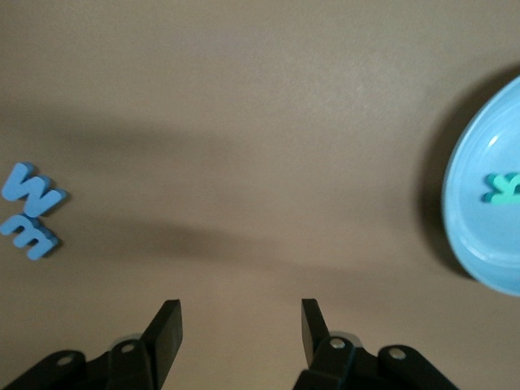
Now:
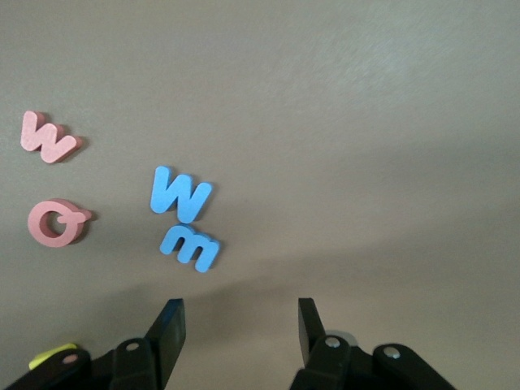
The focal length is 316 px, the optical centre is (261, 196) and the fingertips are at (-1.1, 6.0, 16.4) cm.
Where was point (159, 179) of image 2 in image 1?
[16, 173]
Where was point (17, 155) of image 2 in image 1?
out of view
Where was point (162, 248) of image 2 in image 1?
[2, 228]
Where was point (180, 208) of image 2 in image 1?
[28, 203]
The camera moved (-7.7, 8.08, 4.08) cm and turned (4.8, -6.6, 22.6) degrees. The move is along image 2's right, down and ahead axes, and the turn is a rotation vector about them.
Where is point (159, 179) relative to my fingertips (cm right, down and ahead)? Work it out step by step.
Match in image 1: (16, 173)
Lens distortion: small
Without the rotation = (16, 173) rotated by (-4.8, 6.6, -22.6) degrees = (81, 282)
Parallax in y = 282 − 179 = 103 px
Pixels from centre = 282 − 196 = 86 px
Depth = (focal length × move down − pixels from centre × move ahead) ÷ parallax = (316 × 8.08 − 86 × 4.08) ÷ 103 = (2553.28 − 350.88) ÷ 103 = 2202.4 ÷ 103 = 21.4 cm
Right of the camera = (x − centre x) × depth ÷ focal length = (159 − 261) × 21.4 ÷ 316 = -6.9 cm
Down from the camera = (y − centre y) × depth ÷ focal length = (179 − 196) × 21.4 ÷ 316 = -1.2 cm
Offset = (right, down, depth) − fingertips = (-6.9, -1.2, 21.4) − (-1.1, 6.0, 16.4) = (-5.8, -7.2, 5.0) cm
Would the fingertips close on that exact spot? no
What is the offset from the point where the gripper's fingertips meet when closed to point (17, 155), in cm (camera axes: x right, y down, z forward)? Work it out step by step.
Match in image 1: out of view, so can't triangulate
Depth ≈ 21.1 cm
Right of the camera ≈ -16.5 cm
Down from the camera ≈ -2.8 cm
Offset = (right, down, depth) − fingertips = (-16.5, -2.8, 21.1) − (-1.1, 6.0, 16.4) = (-15.4, -8.8, 4.7) cm
Would the fingertips close on that exact spot? no
